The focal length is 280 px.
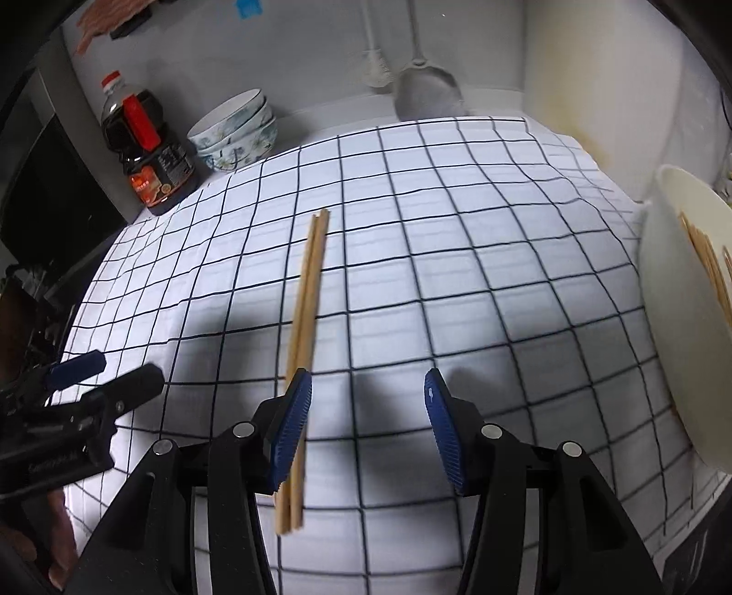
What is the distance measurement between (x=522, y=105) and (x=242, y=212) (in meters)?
0.481

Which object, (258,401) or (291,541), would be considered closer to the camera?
(291,541)

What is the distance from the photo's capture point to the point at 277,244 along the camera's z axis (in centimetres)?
23.1

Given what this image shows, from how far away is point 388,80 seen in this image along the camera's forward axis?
306 millimetres

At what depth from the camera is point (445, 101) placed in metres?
0.270

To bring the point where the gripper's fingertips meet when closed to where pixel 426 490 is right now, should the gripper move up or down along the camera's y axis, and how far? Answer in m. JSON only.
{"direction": "down", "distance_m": 0.052}

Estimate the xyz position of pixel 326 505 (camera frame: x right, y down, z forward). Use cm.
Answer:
(-2.1, 10.0, 12.0)

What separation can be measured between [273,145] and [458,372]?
0.401 meters

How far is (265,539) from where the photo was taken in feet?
0.359

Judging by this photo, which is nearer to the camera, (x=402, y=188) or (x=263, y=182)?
(x=402, y=188)

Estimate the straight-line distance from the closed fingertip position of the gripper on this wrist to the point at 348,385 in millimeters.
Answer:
29

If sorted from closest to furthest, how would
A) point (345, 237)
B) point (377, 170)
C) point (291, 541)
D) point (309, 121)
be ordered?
1. point (291, 541)
2. point (345, 237)
3. point (377, 170)
4. point (309, 121)

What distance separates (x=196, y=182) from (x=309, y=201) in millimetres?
252

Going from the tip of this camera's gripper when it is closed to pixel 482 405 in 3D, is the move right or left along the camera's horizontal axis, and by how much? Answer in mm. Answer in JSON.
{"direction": "right", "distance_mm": 60}

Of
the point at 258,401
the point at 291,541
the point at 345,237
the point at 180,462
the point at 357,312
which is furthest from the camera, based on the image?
the point at 345,237

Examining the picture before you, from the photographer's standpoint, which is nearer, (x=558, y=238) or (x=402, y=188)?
(x=558, y=238)

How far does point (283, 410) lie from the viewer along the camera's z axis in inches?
3.55

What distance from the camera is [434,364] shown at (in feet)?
0.503

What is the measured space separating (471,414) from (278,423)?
0.064m

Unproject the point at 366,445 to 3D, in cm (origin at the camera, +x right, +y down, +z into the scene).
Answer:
(-0.1, 7.0, 13.6)

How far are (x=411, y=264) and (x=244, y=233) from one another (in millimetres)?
166

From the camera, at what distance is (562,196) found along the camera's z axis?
20.4 cm

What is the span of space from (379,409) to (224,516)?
0.109 m

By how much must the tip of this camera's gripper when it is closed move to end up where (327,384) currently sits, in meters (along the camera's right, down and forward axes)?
(-0.024, 0.005, 0.028)

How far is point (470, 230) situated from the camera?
202 mm

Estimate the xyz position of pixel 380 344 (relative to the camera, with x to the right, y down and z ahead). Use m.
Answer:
(0.008, 0.020, 0.166)

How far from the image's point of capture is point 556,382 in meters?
0.132
